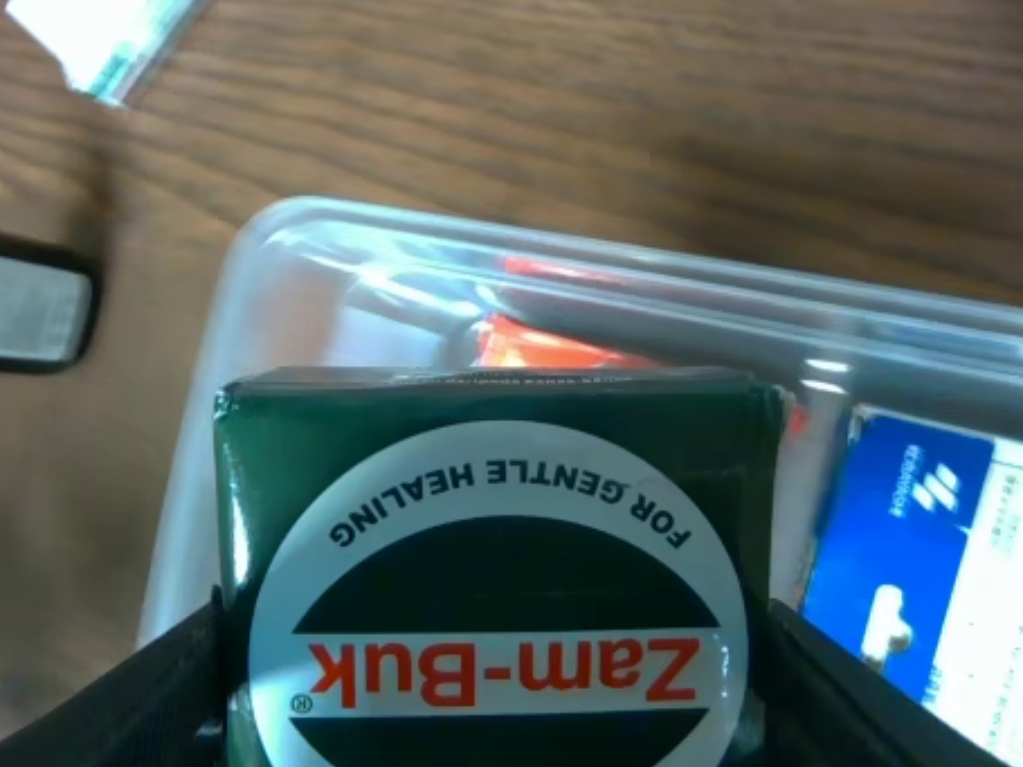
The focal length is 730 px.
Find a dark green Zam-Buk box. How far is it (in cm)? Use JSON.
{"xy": [498, 525], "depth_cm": 7.7}
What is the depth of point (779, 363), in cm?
20.9
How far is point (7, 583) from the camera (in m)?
0.308
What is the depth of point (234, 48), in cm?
28.3
